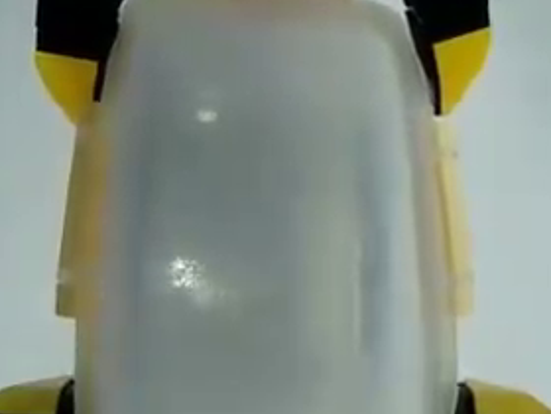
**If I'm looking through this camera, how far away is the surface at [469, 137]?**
approximately 21.8cm

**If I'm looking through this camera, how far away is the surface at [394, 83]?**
approximately 16.3cm

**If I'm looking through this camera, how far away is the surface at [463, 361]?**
approximately 18.2cm

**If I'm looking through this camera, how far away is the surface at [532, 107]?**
approximately 23.7cm

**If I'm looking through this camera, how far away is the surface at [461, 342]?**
approximately 18.4cm

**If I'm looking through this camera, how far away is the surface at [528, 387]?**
approximately 18.3cm

